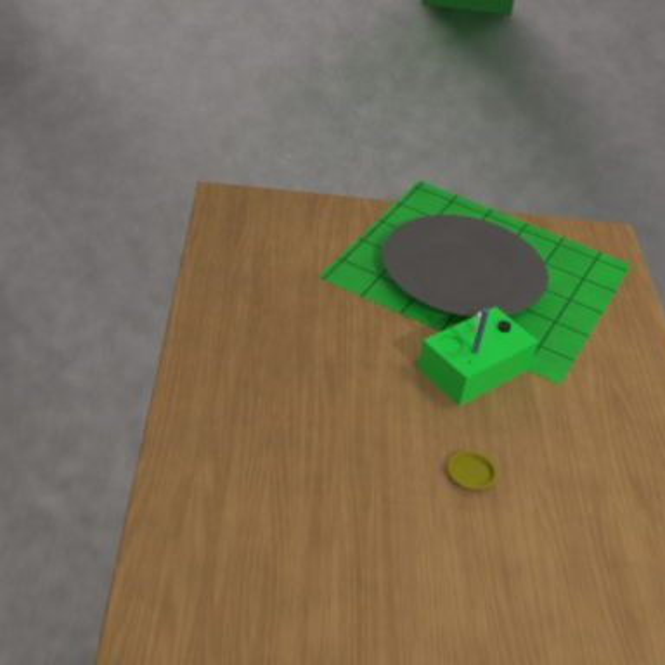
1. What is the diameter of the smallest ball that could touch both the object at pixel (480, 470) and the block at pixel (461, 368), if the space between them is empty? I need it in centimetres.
approx. 7.7 cm
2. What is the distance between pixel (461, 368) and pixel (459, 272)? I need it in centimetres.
approx. 24.6 cm
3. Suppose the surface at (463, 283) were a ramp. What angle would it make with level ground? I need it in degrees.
approx. 0 degrees
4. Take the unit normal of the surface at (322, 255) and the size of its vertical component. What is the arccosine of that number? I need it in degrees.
approx. 0 degrees
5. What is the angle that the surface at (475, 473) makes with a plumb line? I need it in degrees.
approx. 90 degrees
